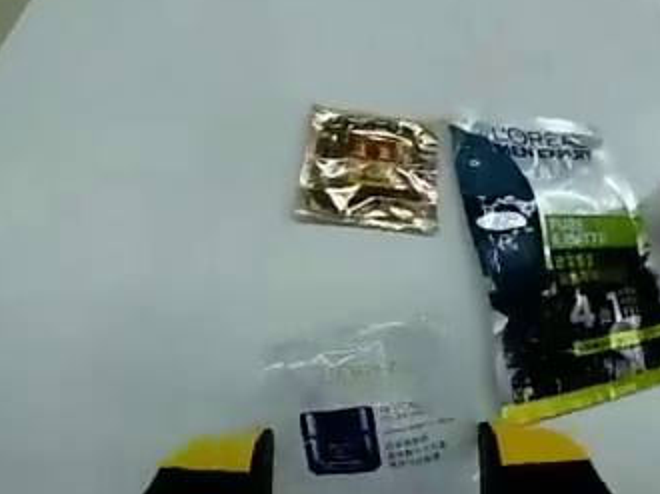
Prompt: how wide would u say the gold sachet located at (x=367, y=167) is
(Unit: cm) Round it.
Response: 6 cm wide.

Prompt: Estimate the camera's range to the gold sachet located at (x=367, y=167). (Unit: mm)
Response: Somewhere near 194 mm.

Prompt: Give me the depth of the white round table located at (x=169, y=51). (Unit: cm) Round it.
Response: Maybe 21 cm.

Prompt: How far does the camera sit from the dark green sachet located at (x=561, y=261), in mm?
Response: That's 188 mm.

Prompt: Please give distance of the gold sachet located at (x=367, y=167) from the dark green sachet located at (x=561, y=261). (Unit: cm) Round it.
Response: Roughly 10 cm in a straight line.

